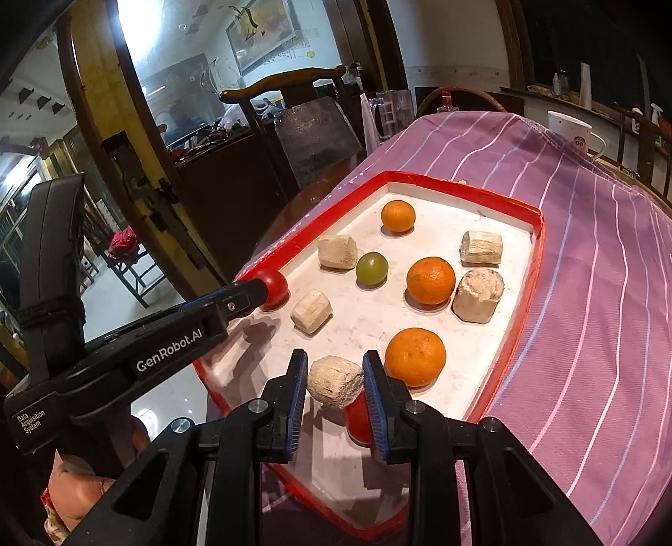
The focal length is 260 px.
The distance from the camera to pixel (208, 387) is 0.150 metres.
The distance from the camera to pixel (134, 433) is 0.087 metres.
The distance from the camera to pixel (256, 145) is 0.945 metres.
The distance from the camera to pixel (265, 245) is 0.359 metres.
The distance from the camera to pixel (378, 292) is 0.206 metres.
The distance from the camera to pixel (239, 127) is 0.952 metres.
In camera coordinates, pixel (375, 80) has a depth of 1.129 metres.
